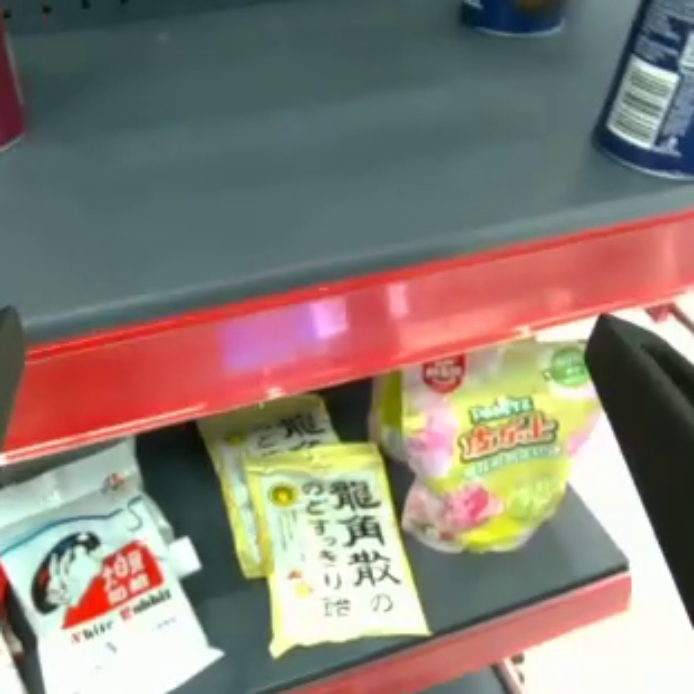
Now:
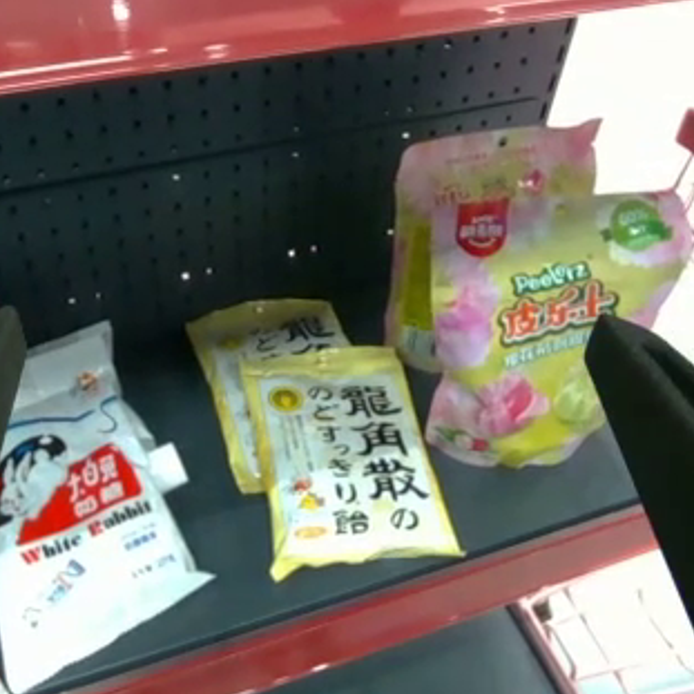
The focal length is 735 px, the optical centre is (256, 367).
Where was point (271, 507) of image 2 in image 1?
[270, 592]
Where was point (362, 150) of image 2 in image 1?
hidden
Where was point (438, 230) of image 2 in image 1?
[408, 372]
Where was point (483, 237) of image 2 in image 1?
[445, 376]
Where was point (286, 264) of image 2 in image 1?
hidden
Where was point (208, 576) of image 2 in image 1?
[219, 653]
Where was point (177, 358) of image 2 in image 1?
[190, 452]
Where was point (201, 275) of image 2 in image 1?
hidden
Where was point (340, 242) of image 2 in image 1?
hidden
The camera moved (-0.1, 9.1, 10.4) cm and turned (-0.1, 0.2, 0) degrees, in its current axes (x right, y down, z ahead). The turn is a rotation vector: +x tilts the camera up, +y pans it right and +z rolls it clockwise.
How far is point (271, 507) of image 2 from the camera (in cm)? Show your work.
Same point in image 1: (270, 592)
Lens distortion: small
Corrected for the turn = (270, 592) rotated by (0.1, -0.2, 0) degrees = (267, 591)
Disparity in y = 591 − 507 = 84 px
Pixels from centre = 591 − 367 = 224 px
Depth = (focal length × move down − pixels from centre × move ahead) / disparity = (735 × 9.1 − 224 × 10.4) / 84 = (6688.5 − 2329.6) / 84 = 4358.9 / 84 = 51.9 cm
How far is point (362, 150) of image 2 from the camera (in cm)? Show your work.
Same point in image 1: hidden, so can't triangulate
Depth by eye ≈ 61.1 cm
